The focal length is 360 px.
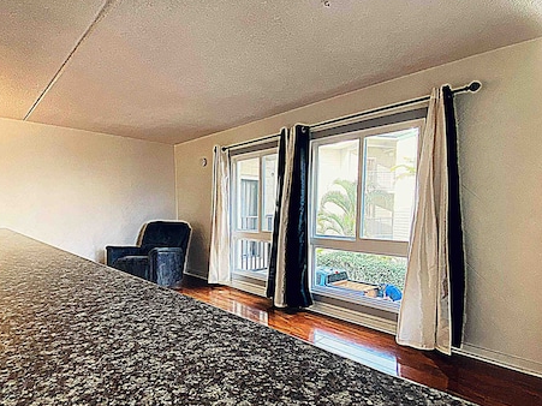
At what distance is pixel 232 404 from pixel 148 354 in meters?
0.16

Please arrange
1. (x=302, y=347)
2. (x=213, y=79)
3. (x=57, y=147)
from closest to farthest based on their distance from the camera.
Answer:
(x=302, y=347) → (x=213, y=79) → (x=57, y=147)

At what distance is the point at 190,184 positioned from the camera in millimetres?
5859

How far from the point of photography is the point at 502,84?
9.05ft

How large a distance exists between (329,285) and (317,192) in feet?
3.34

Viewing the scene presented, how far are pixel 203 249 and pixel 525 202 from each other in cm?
414

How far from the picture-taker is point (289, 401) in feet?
1.12

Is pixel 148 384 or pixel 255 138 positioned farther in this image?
pixel 255 138

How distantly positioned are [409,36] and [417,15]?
0.93 feet

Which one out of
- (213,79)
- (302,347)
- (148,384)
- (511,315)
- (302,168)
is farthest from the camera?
(302,168)

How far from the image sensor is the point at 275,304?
4084 mm

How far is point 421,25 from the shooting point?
2386mm

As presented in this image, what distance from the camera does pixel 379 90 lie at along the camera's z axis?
11.4ft

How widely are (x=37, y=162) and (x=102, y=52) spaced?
2759 mm

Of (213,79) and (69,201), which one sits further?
(69,201)

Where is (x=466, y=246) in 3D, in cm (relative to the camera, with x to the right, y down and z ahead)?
(146, 34, 288)

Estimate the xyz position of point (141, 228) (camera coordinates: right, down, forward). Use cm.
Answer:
(-206, 42, 556)

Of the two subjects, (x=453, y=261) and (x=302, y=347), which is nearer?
(x=302, y=347)

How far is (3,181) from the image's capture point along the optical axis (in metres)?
4.24

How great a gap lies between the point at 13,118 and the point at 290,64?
11.7 ft

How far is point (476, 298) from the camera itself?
2.82 m

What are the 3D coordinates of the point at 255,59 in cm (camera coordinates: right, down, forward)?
(-13, -105, 279)

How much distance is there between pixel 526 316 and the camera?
2591mm
